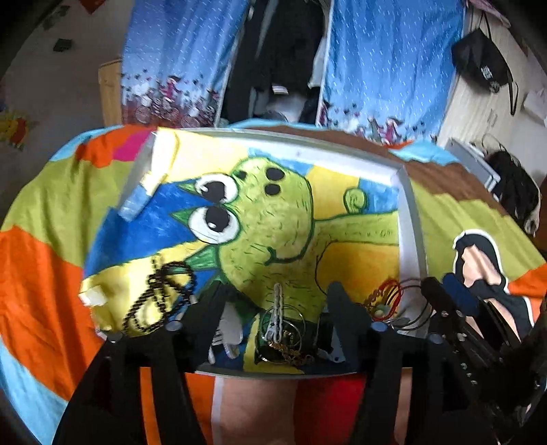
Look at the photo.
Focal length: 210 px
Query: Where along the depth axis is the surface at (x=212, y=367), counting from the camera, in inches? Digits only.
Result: 6.0
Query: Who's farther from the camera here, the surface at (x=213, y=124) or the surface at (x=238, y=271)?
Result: surface at (x=213, y=124)
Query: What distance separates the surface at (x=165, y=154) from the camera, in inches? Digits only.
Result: 8.7
